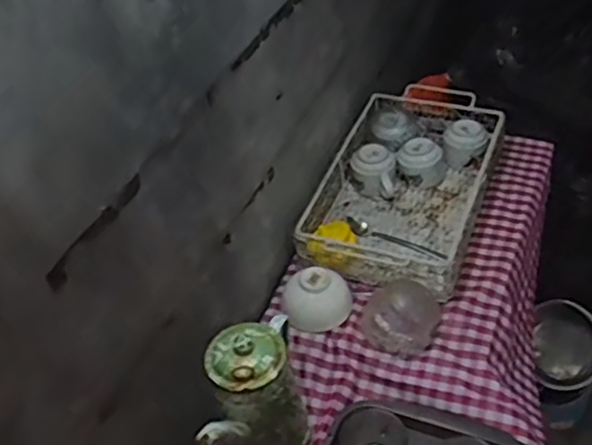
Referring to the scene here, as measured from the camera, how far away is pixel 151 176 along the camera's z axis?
726 mm

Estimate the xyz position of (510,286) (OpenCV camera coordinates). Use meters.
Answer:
(0.344, 0.103, 1.082)

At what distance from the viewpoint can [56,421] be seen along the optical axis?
66.9 centimetres

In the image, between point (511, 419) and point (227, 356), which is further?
point (511, 419)

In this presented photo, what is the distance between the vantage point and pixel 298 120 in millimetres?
1102

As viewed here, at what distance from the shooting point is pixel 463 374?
3.159 feet

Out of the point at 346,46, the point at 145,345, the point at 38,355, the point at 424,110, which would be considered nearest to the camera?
the point at 38,355

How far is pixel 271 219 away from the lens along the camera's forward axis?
102.7 cm

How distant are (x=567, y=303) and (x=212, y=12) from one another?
1.191 metres

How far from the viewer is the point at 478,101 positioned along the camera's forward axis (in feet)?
4.319

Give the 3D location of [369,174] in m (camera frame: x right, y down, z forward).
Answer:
(0.134, -0.087, 1.239)

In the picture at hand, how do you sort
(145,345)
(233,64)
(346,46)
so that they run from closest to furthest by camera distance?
(145,345), (233,64), (346,46)

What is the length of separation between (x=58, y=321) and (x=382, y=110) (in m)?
0.856

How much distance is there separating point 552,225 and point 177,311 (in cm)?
97.7

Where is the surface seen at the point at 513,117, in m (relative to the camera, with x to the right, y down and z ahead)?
(0.417, -0.200, 1.294)

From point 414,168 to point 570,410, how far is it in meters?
0.876

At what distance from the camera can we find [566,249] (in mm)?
1516

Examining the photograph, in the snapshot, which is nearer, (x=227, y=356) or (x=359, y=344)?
(x=227, y=356)

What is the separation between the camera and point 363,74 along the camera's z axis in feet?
4.310

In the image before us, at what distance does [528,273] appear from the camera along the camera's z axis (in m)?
1.154

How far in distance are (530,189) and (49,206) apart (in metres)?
0.913

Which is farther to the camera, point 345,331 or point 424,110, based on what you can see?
point 424,110

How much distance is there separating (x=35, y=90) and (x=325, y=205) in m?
0.733
